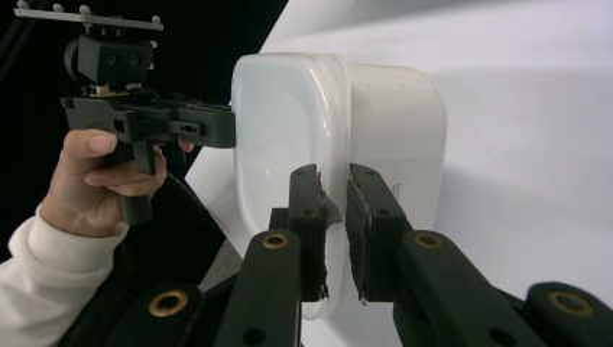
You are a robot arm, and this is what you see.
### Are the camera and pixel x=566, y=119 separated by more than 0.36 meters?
Nope

